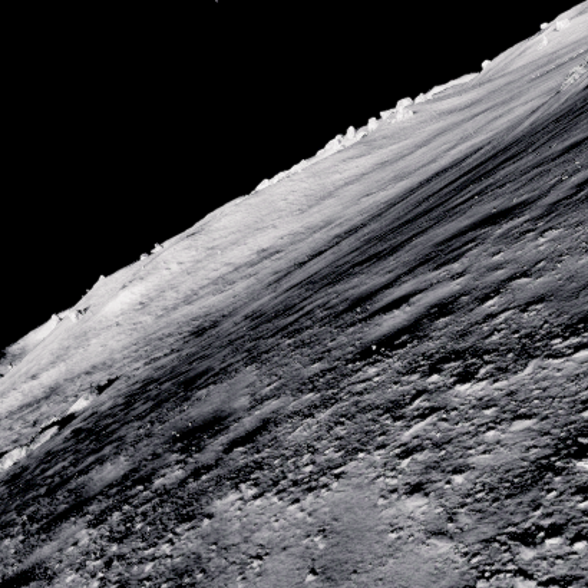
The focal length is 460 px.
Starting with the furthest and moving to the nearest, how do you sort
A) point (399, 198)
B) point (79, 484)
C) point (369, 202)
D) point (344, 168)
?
point (344, 168) → point (369, 202) → point (399, 198) → point (79, 484)

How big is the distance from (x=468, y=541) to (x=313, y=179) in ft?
264

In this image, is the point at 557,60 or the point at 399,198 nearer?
the point at 399,198

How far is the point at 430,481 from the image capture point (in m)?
1.74

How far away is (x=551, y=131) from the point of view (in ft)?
33.1

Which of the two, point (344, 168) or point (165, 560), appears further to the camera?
point (344, 168)

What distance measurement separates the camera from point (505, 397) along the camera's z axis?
1.95 meters

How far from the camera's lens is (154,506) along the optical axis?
3.39m

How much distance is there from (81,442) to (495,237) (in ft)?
34.0

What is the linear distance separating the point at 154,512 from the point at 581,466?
291 cm

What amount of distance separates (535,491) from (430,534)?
1.21 feet

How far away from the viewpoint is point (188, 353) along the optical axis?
17.9 metres

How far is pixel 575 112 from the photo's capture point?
405 inches

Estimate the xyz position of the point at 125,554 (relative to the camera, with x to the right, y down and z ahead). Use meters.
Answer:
(-1.09, 1.69, 2.90)

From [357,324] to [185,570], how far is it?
296 centimetres

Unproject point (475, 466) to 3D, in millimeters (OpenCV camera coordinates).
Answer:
(683, 654, 1660)

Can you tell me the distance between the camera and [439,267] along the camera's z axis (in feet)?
16.0

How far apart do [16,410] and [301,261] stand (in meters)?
38.4

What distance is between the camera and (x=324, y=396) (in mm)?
3349

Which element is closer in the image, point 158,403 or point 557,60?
point 158,403

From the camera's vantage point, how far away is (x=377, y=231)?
596 inches

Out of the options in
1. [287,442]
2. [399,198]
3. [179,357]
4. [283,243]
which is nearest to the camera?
[287,442]

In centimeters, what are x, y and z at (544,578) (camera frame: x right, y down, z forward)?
(65, 74, 111)
